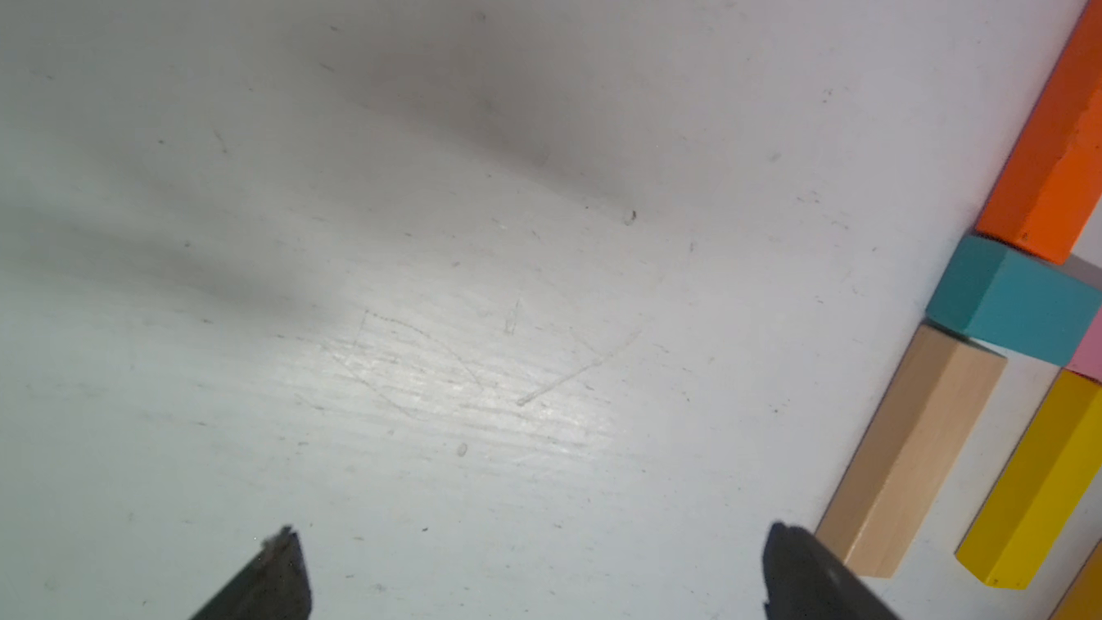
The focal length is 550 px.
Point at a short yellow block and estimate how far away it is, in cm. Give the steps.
Location: (1081, 421)
Edge pixels: (986, 584), (1100, 385)
Size in pixels = √((1100 − 986)² + (584 − 385)²) = 229 px
Actual size ≈ 8.9 cm
Distance = focal length × actual size / size in pixels = 550 × 8.9 / 229 = 21.4 cm
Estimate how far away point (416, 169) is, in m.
0.128
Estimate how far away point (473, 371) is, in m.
0.147
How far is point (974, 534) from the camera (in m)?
0.233
